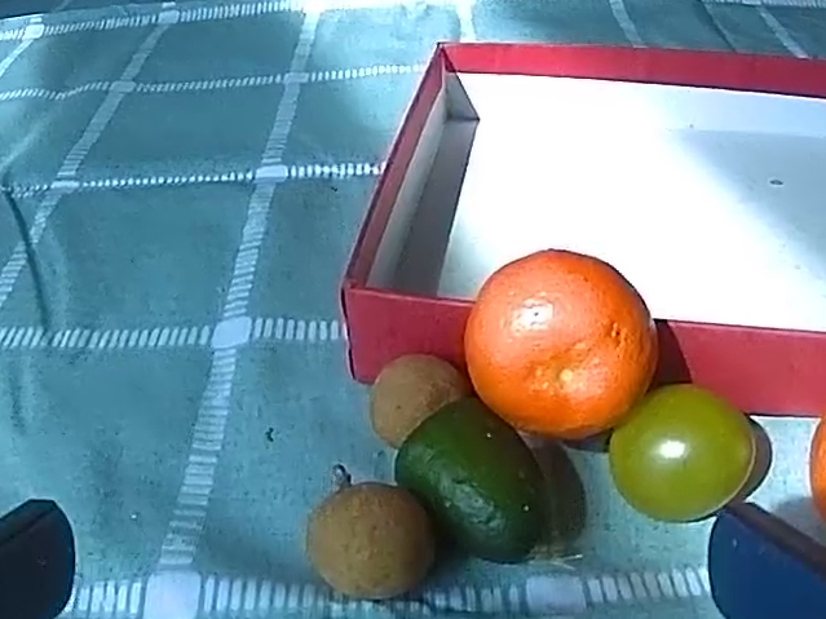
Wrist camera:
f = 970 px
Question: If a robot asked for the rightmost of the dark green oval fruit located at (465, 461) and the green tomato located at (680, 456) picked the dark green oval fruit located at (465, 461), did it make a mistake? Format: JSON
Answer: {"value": "yes"}

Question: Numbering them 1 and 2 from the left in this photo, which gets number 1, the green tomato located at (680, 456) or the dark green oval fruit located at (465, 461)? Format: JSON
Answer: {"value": "the dark green oval fruit"}

